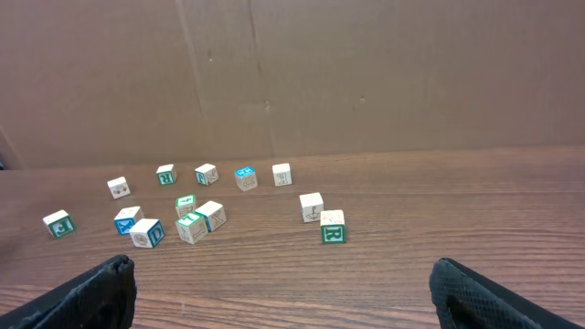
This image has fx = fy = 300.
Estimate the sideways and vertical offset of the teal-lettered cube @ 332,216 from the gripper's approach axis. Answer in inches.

2.1 inches right, then 6.0 inches down

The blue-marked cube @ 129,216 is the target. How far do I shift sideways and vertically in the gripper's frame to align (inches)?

9.8 inches left, then 7.5 inches down

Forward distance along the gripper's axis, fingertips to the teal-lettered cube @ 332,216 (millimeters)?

Approx. 251 millimeters

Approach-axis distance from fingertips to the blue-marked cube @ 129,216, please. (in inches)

Approx. 12.0 inches

